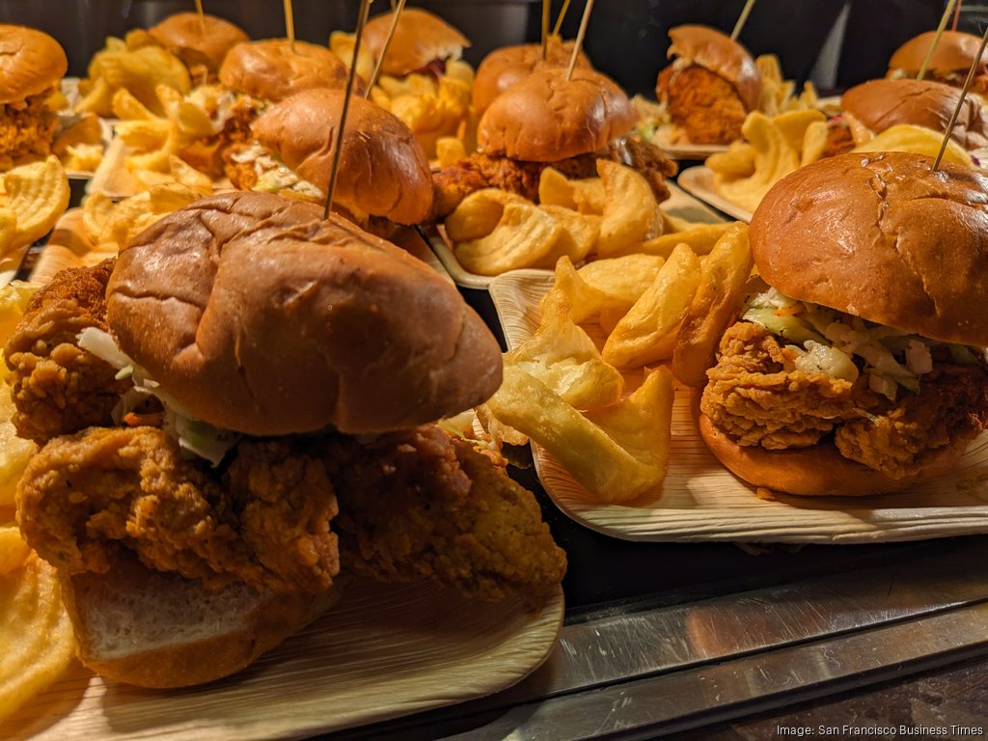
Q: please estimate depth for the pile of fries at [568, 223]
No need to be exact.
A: Somewhere near 470 mm.
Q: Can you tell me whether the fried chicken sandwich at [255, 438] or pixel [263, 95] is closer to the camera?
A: The fried chicken sandwich at [255, 438] is closer.
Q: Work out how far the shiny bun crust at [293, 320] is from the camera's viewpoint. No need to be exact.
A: About 228 mm from the camera.
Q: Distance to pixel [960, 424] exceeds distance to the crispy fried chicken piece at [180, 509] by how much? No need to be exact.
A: It's 86 mm deeper.
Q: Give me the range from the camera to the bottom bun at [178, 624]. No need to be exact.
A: Maybe 256 mm.
